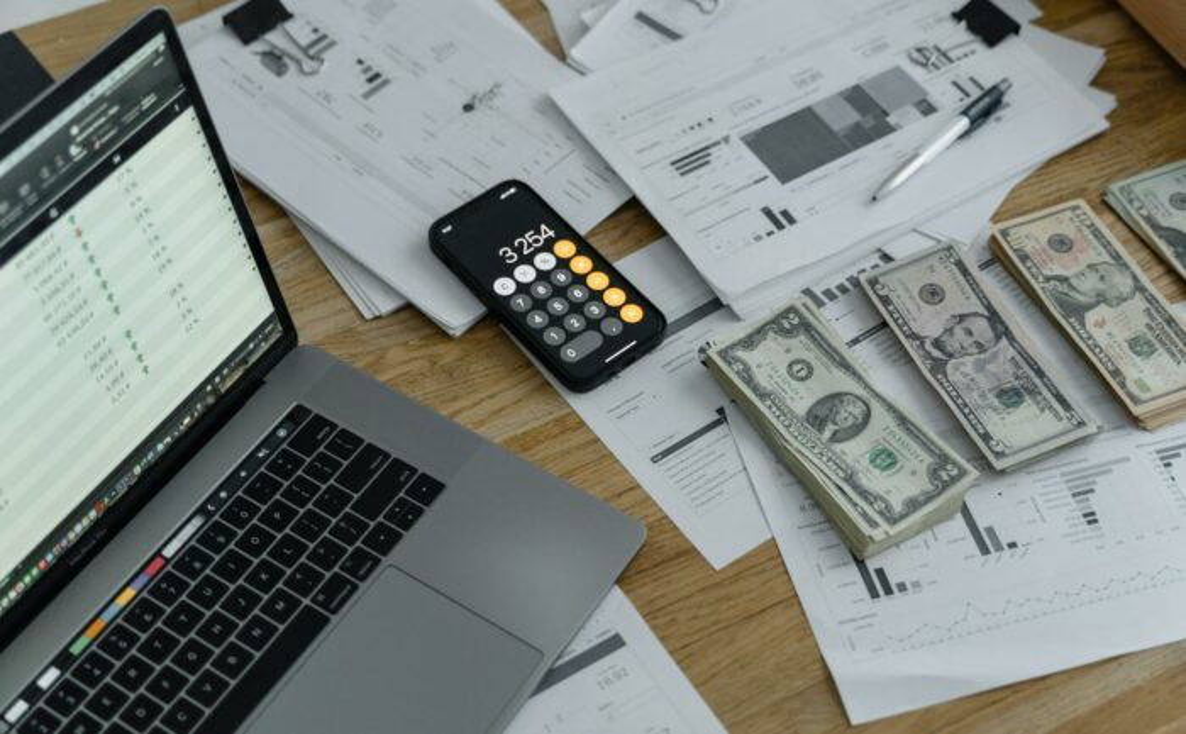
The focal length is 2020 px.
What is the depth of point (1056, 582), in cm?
106.6
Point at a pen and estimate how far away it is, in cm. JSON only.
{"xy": [947, 136], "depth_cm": 120.2}
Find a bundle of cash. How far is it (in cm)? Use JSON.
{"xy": [839, 429], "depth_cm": 109.4}
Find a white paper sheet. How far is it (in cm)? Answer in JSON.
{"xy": [676, 416], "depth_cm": 111.8}
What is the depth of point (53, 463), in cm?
97.7
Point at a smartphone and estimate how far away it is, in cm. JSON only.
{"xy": [548, 285], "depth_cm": 114.2}
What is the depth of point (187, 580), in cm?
102.4
